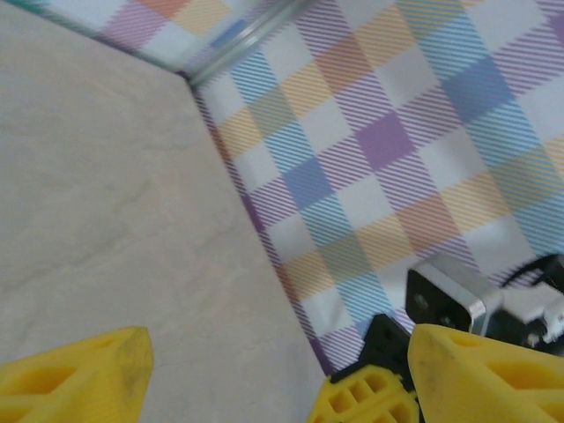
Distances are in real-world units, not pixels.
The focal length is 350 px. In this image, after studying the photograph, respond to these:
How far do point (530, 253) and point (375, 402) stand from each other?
0.58m

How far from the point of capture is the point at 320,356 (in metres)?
0.76

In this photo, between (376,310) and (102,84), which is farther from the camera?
(376,310)

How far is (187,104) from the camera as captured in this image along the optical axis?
0.70m

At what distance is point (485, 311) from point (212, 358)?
36.4 cm

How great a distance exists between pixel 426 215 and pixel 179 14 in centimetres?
58.2

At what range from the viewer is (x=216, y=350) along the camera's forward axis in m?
0.45

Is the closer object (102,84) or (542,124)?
(102,84)

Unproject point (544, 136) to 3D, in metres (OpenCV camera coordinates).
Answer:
(0.450, -0.129, 0.576)

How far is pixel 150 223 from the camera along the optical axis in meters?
0.46

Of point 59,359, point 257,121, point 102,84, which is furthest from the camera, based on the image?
point 257,121

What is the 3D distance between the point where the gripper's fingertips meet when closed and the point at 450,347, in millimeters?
42

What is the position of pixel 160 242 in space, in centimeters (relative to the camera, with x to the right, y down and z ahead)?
(-15.3, 4.0, 45.7)

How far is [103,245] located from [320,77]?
20.92 inches

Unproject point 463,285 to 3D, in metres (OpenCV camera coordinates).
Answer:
(0.091, 0.035, 0.168)

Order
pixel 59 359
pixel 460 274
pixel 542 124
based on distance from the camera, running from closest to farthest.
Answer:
pixel 59 359
pixel 460 274
pixel 542 124

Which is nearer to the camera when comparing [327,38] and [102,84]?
[102,84]

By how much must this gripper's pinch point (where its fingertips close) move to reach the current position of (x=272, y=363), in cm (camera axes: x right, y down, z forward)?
(-0.7, 20.3, 45.2)

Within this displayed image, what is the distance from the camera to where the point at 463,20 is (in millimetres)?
604

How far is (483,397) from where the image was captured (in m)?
0.06

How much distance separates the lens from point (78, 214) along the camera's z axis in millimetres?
371

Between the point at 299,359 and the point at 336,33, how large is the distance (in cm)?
63.0

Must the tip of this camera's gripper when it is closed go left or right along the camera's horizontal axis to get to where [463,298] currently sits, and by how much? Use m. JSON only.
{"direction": "right", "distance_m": 0.088}

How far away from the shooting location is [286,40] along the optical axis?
0.72 meters

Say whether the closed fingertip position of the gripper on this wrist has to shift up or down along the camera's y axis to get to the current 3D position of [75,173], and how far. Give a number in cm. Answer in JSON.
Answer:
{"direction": "up", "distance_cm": 8.0}

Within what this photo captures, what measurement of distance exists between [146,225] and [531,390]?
0.44 m

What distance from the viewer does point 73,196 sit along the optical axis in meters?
0.38
